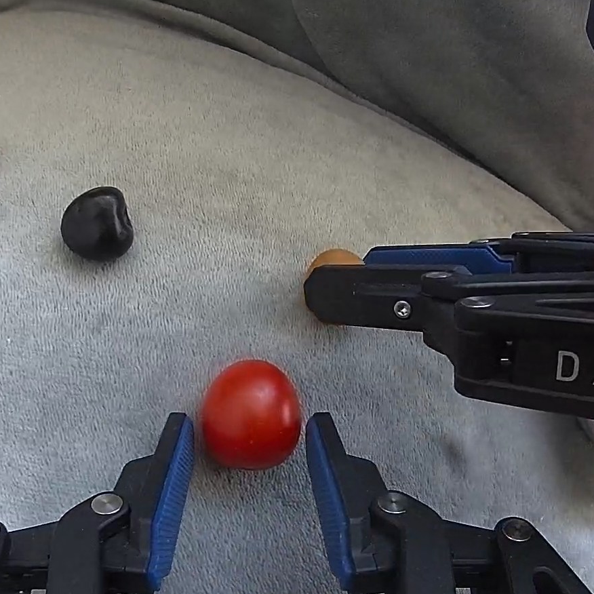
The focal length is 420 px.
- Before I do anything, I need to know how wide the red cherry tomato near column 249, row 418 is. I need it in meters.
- 0.027 meters
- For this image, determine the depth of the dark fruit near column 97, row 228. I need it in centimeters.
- 13.7 centimeters
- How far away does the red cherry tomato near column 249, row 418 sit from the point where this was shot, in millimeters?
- 103 millimeters
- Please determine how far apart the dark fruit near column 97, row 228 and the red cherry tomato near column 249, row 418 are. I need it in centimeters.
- 8.5 centimeters
